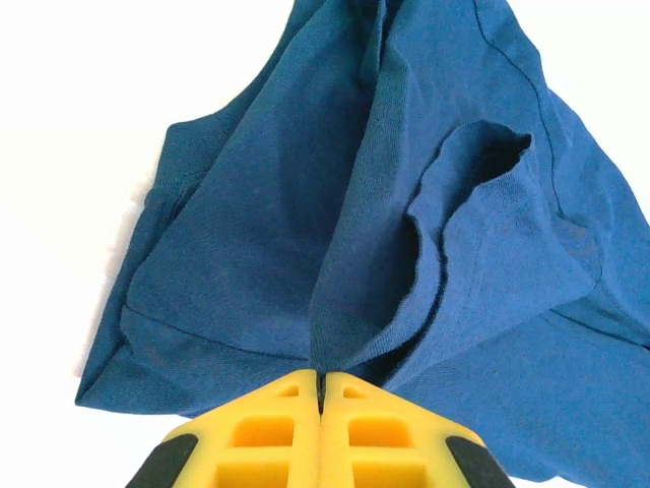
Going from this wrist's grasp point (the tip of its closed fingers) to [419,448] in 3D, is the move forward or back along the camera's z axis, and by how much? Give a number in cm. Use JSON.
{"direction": "back", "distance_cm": 3.3}

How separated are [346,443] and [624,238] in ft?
1.016

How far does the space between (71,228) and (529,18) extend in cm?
29.5

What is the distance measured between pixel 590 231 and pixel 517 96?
104mm

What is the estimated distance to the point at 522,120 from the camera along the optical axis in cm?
25.0

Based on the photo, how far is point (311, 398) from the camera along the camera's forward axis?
0.077 metres

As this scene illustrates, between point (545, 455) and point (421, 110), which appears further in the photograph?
point (545, 455)

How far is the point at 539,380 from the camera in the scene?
25.4 cm

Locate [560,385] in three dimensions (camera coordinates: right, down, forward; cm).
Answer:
(16.2, 9.3, 26.5)

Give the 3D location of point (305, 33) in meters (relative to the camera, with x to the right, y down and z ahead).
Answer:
(-0.006, -0.097, 0.180)

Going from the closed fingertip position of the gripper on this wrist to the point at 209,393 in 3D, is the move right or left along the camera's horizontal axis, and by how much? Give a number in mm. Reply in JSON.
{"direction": "left", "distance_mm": 43}

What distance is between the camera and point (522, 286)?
8.24 inches

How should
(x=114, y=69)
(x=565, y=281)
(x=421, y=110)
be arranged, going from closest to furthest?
(x=114, y=69)
(x=421, y=110)
(x=565, y=281)

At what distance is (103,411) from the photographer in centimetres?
14.7

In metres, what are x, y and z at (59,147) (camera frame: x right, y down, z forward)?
(-0.093, -0.036, 0.142)

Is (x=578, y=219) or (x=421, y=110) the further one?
(x=578, y=219)

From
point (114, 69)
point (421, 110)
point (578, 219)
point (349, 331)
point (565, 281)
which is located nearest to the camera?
point (349, 331)

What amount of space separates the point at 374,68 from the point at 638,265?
247mm

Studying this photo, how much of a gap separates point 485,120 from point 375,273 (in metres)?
0.139

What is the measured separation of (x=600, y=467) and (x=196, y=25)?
1.208ft

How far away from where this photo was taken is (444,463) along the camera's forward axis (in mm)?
57

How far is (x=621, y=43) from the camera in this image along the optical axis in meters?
0.311

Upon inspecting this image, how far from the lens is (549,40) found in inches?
10.64

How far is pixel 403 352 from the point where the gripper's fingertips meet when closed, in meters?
0.055

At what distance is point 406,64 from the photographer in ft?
0.639

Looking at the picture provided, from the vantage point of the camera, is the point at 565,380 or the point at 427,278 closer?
the point at 427,278

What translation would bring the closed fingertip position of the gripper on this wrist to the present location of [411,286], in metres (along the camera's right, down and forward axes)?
(0.034, -0.020, 0.055)
